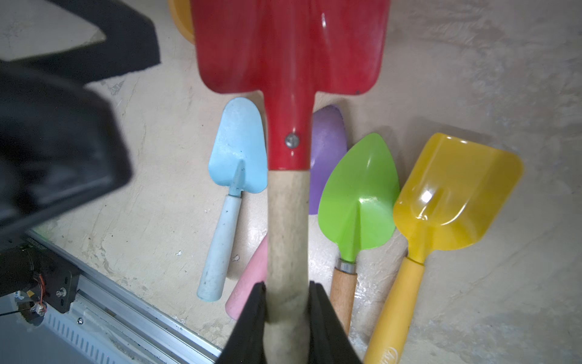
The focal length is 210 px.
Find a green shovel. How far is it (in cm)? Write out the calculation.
Position in the image: (362, 187)
Edges: (320, 228), (390, 237)
Size in pixels = √((390 - 320)² + (237 - 228)²) = 71 px
Actual size ≈ 6.6 cm
Depth = focal length × actual size / size in pixels = 210 × 6.6 / 71 = 19.5 cm
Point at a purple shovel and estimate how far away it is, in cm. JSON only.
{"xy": [328, 138], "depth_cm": 19.7}
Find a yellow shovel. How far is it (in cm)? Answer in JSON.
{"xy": [463, 178], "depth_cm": 16.5}
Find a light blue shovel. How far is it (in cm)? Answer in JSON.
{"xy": [237, 164], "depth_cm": 23.3}
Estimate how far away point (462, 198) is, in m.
0.167
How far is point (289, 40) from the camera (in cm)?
7.4
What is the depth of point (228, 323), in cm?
25.0
